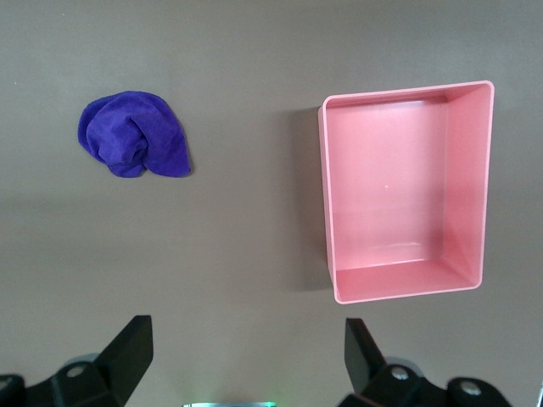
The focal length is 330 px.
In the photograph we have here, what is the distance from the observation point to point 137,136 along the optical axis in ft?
1.61

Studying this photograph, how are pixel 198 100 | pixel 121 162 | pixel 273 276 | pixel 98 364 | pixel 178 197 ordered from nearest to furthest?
pixel 98 364, pixel 121 162, pixel 198 100, pixel 178 197, pixel 273 276

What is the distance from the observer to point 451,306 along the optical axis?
0.65 meters

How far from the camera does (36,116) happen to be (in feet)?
1.75

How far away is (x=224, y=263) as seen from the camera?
61.0 centimetres

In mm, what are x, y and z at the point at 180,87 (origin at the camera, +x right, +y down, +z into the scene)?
(-152, -190, 532)

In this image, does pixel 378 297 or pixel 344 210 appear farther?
pixel 344 210

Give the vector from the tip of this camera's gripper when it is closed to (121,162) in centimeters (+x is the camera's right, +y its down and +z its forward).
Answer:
(-22.3, -12.5, 33.9)

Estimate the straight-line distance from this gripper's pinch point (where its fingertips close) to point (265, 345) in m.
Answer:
0.54

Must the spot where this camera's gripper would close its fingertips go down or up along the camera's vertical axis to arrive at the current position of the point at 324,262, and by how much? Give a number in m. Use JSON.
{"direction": "down", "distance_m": 0.048}

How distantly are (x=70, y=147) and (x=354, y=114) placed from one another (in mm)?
480

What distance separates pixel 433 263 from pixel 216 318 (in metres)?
0.43

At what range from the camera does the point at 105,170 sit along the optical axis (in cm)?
56.1

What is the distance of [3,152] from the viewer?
1.793ft

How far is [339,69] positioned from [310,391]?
0.64 metres

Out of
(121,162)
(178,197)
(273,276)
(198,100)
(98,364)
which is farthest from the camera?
(273,276)

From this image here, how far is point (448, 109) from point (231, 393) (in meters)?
0.69

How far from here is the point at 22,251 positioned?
23.24 inches

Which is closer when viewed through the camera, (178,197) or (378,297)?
(378,297)

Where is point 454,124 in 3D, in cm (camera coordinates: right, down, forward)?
(30.1, -13.4, 54.3)

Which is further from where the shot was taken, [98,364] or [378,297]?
[378,297]

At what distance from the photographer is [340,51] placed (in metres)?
0.52

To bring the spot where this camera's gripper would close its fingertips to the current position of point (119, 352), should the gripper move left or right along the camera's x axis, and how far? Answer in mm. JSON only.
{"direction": "left", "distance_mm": 45}

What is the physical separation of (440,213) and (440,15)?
0.33m

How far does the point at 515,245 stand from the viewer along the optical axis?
618 millimetres

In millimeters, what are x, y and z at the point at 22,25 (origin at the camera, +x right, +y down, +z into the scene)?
(-386, -275, 501)

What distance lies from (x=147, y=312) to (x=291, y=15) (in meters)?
0.58
